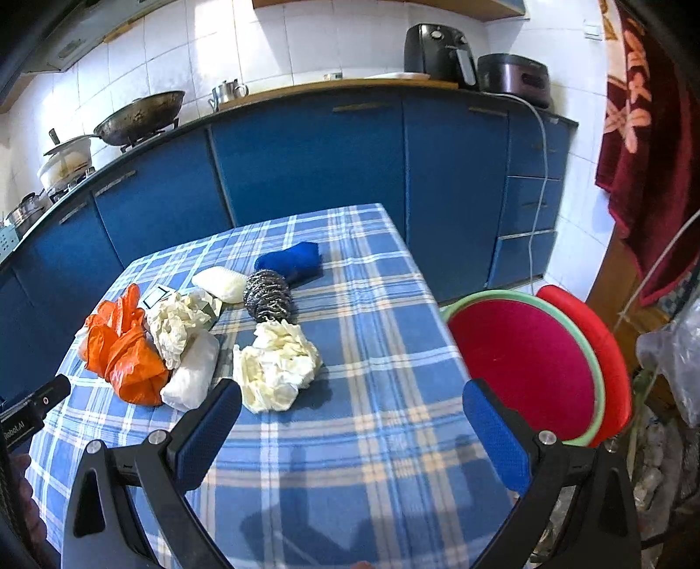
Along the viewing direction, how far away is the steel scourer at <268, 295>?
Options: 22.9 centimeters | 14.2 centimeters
22.9 centimeters
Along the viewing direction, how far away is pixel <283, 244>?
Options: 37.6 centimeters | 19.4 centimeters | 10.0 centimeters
37.6 centimeters
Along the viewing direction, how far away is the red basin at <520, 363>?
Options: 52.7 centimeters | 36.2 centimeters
36.2 centimeters
